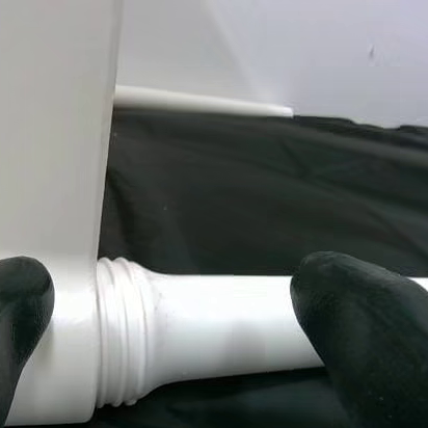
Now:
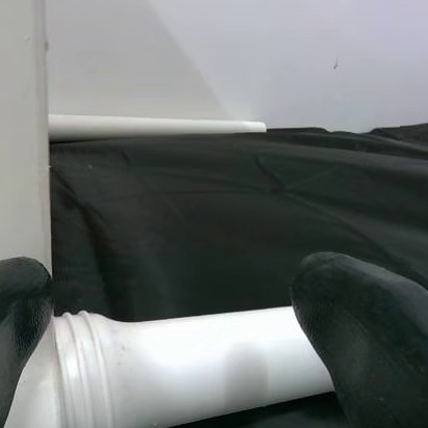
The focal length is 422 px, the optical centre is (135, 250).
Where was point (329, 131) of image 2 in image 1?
[357, 123]
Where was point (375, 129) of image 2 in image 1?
[403, 126]
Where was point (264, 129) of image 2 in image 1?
[291, 114]
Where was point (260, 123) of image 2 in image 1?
[287, 108]
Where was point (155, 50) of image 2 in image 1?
[189, 23]
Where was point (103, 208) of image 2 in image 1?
[127, 174]
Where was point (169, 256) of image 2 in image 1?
[193, 224]
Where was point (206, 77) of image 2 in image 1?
[238, 56]
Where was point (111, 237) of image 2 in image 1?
[135, 201]
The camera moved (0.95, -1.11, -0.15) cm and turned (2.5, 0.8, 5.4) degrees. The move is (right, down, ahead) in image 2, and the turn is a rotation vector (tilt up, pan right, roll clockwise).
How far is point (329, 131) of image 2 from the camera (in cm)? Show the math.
Match in image 1: (357, 123)
Lens distortion: small
With the camera's turn undone = (357, 123) rotated by (-2.5, -0.8, -5.4) degrees = (335, 124)
Parallax in y = 124 − 131 = -7 px, too small to triangulate
Depth ≈ 73.1 cm
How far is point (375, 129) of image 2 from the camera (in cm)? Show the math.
Match in image 1: (403, 126)
Lens distortion: too large to triangulate
Depth ≈ 75.8 cm
